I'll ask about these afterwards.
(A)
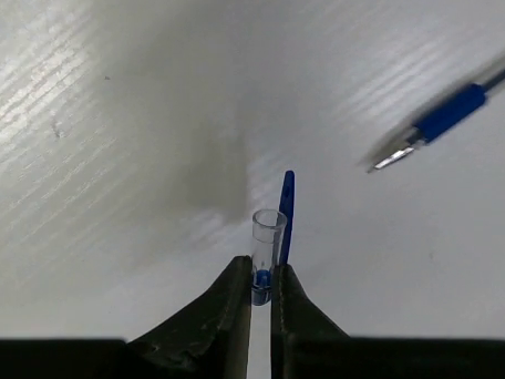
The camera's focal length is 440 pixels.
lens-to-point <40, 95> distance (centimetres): 14.2
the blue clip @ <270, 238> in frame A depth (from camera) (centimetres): 13.8
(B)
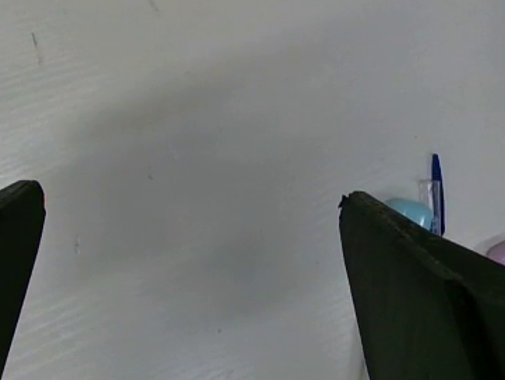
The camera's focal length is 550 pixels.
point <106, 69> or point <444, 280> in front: point <444, 280>
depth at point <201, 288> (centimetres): 29.4
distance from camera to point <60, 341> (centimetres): 27.6
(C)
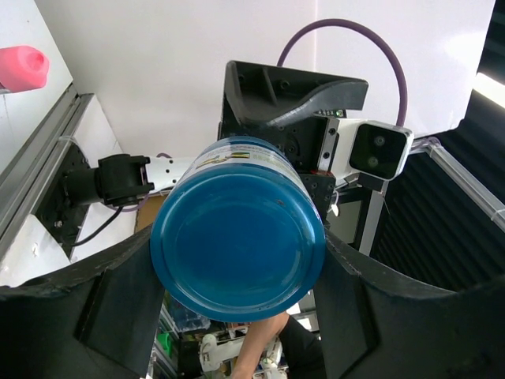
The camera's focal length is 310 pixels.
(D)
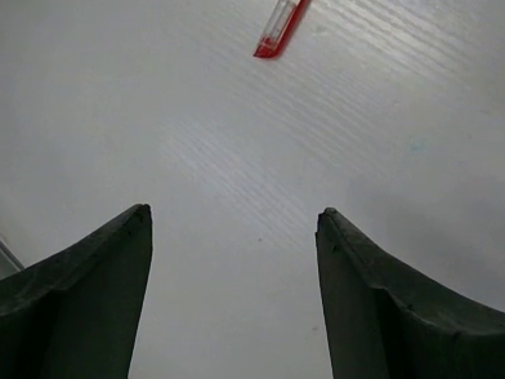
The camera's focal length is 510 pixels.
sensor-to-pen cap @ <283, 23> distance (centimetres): 27.2
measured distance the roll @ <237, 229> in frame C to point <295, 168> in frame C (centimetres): 17.1
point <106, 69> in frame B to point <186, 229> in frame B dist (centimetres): 9.4
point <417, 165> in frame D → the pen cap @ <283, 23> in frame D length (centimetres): 10.4
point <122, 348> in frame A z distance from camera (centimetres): 3.6
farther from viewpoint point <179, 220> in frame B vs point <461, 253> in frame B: point <179, 220> in frame B
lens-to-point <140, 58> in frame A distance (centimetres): 14.4
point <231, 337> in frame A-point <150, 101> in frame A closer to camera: point <231, 337> in frame A
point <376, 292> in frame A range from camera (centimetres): 20.5
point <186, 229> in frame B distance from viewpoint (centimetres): 29.1
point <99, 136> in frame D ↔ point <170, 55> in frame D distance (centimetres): 8.1
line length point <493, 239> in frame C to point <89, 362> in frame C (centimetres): 342.6
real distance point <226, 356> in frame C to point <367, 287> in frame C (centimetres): 107.2
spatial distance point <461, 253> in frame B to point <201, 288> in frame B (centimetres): 20.8
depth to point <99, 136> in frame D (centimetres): 34.8
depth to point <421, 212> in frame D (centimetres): 25.8
